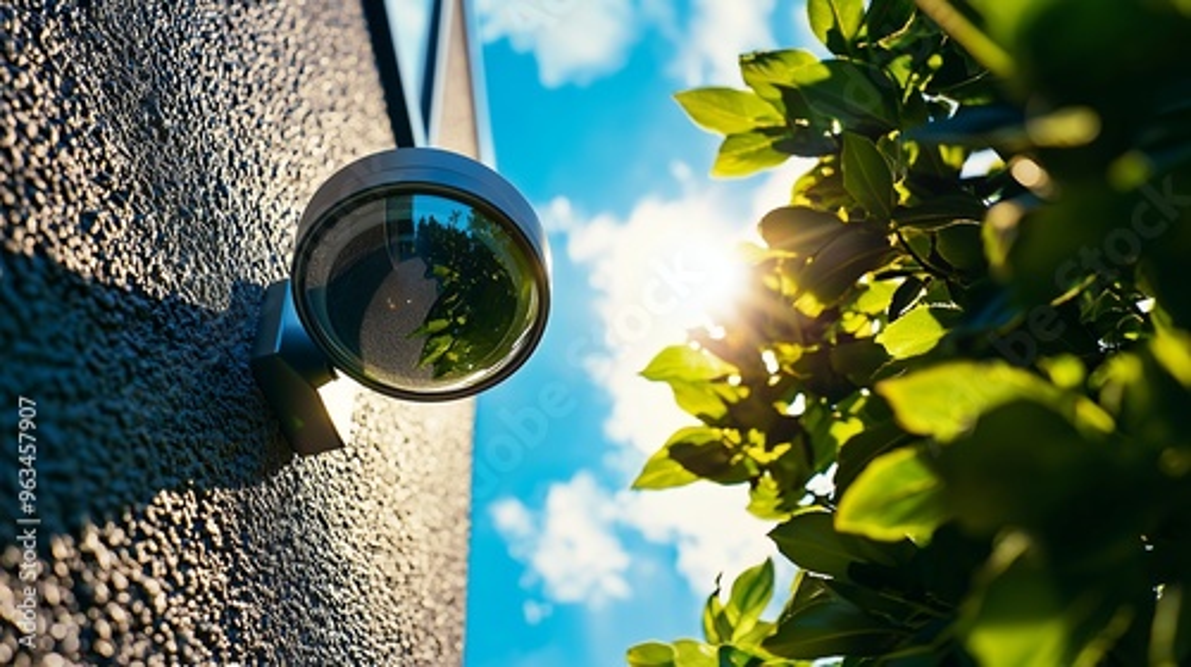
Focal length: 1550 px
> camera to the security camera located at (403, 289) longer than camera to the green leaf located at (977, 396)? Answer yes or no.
Yes.
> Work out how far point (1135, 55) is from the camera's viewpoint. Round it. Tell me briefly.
Approximately 37 cm.
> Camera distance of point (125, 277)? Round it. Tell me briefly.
Around 69 cm.
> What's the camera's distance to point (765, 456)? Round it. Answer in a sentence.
Its depth is about 79 cm.
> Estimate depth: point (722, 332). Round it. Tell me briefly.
Roughly 79 cm from the viewpoint.
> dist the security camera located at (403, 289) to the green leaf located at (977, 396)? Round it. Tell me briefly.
roughly 38 cm
